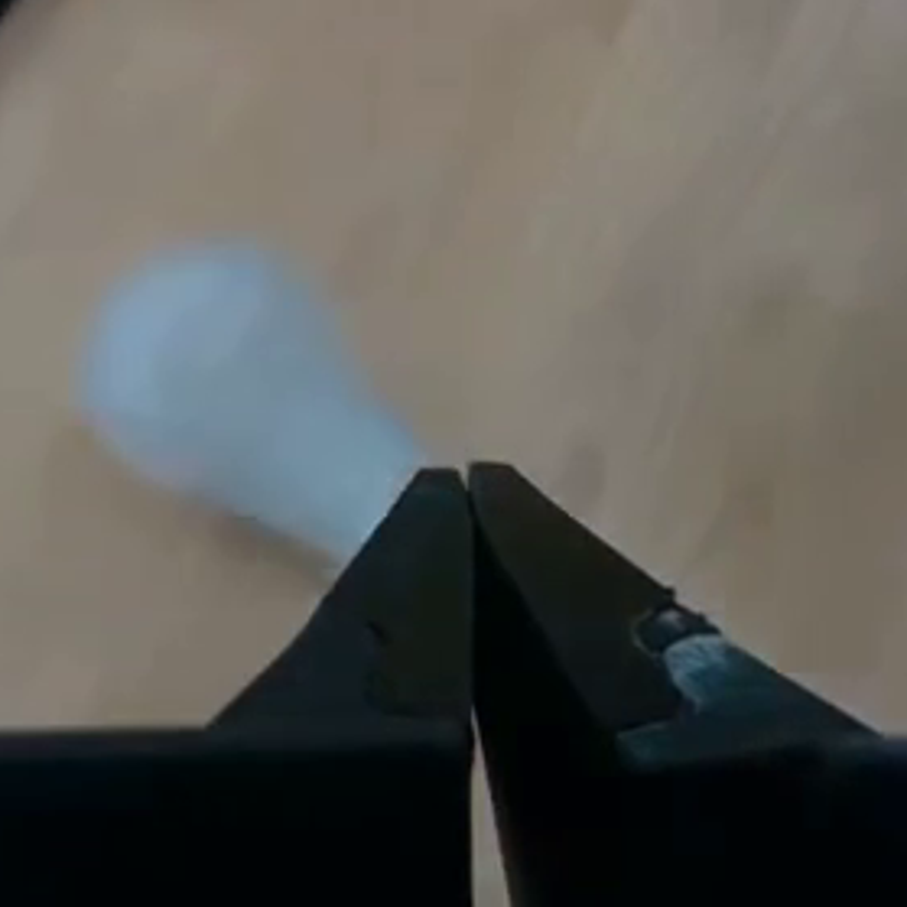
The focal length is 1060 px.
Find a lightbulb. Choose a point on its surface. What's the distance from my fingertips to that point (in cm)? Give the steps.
Where the fingertips would meet: pixel (466, 515), depth: about 11.0 cm
Lightbulb: pixel (232, 401), depth: about 25.5 cm
Forward = object depth - fingertip depth = 25.5 - 11.0 = 14.5 cm
Right of the fingertips: about -4.3 cm
Down from the fingertips: about -0.2 cm
Total distance = sqrt(forward^2 + right^2 + down^2) = sqrt(14.5^2 + (-4.3)^2 + (-0.2)^2) = 15.1 cm
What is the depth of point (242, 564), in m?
0.243
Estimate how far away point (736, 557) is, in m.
0.238
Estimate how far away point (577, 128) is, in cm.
28.1
